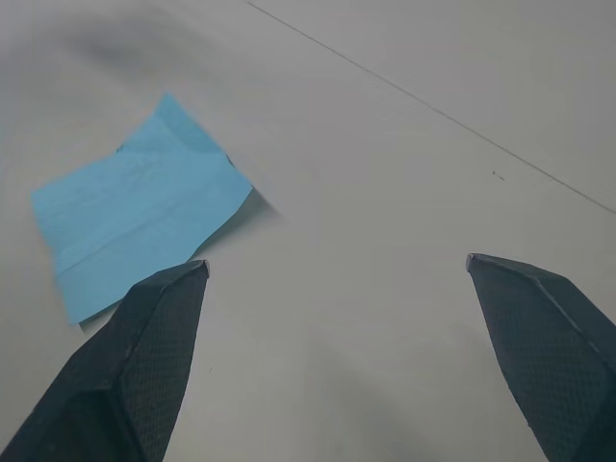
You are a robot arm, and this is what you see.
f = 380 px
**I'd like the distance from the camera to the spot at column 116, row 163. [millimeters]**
266

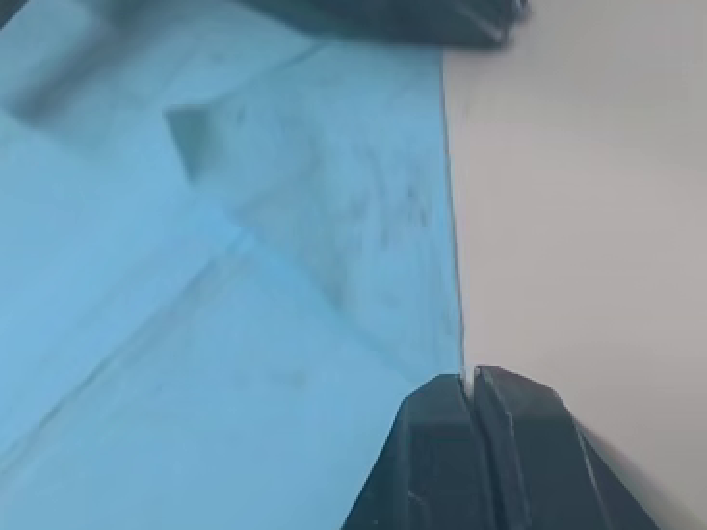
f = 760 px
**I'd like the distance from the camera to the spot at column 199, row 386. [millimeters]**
111

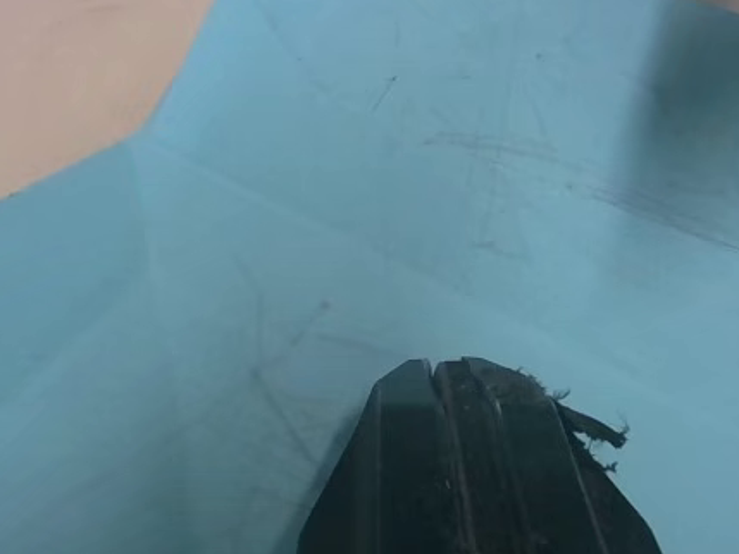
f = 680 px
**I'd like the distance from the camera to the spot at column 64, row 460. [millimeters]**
87

